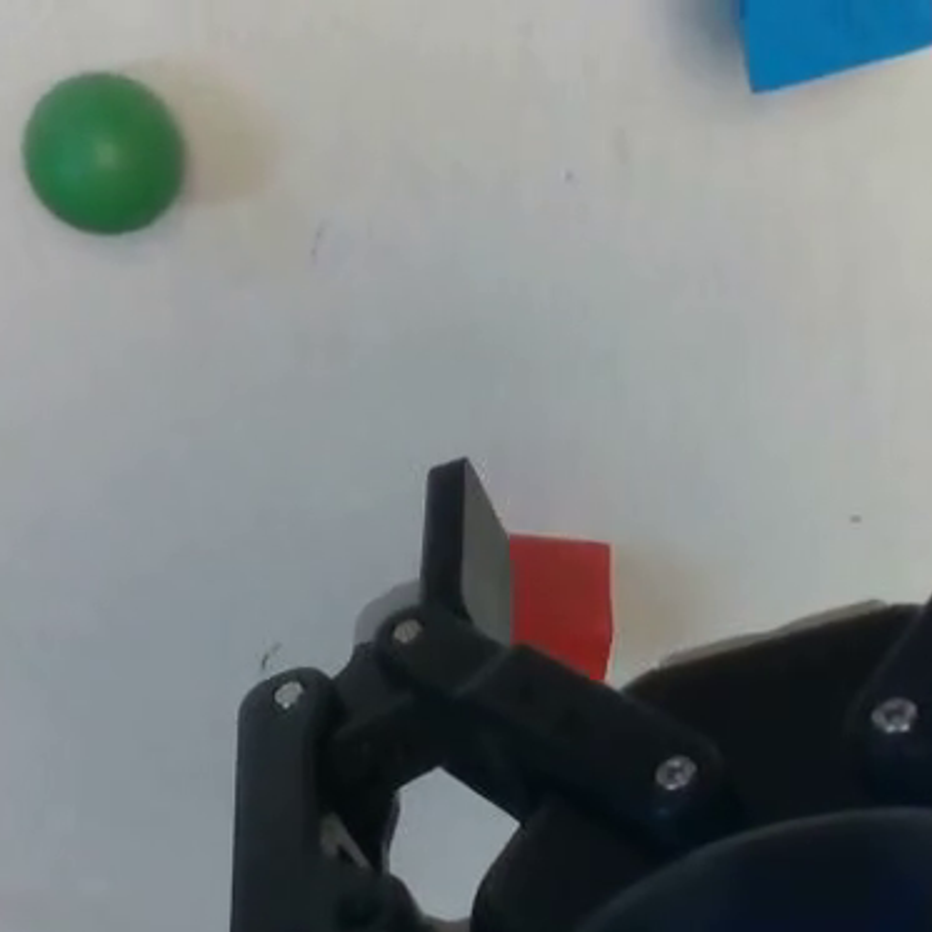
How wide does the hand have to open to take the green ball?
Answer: 4.3 centimeters
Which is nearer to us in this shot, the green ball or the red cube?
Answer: the green ball
